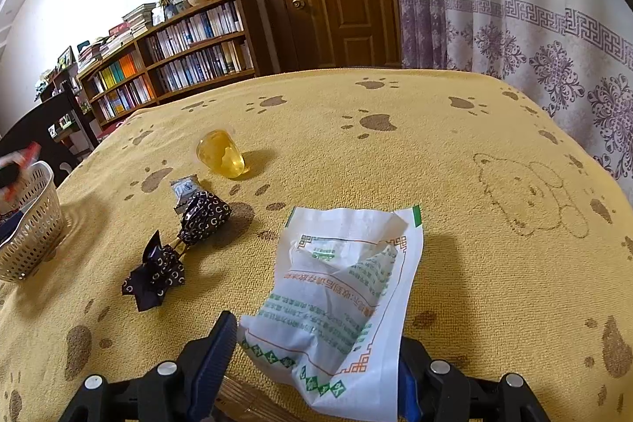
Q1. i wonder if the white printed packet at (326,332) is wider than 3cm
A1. Yes

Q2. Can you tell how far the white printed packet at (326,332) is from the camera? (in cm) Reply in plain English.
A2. Measured from the camera, the white printed packet at (326,332) is 9.4cm away.

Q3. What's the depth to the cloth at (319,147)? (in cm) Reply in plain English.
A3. From where the picture was taken, the cloth at (319,147) is about 23.7cm away.

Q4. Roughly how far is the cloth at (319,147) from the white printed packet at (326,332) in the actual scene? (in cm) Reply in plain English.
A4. The white printed packet at (326,332) lies at a distance from the cloth at (319,147) of about 18.7cm.

